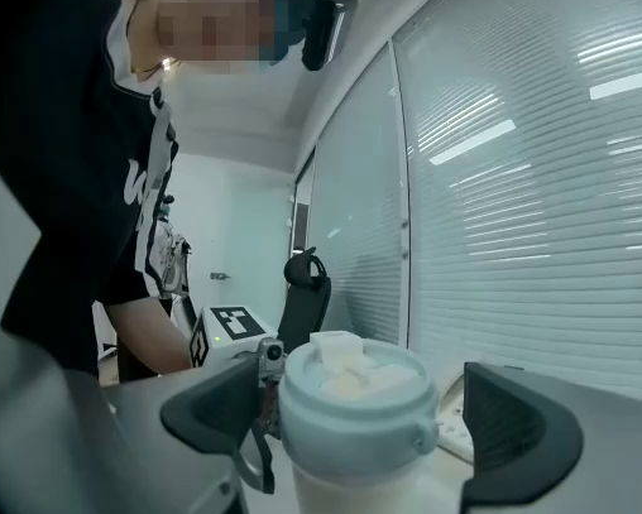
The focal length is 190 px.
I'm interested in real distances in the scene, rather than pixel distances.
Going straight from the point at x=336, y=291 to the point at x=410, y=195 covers 60.7 cm.
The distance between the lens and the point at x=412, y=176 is 54.8 cm.
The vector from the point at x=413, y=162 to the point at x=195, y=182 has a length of 247.1 cm.
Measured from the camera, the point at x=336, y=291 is 98.4 cm away.
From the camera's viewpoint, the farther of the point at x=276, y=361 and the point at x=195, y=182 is the point at x=195, y=182.
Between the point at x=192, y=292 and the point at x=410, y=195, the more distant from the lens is the point at x=192, y=292.
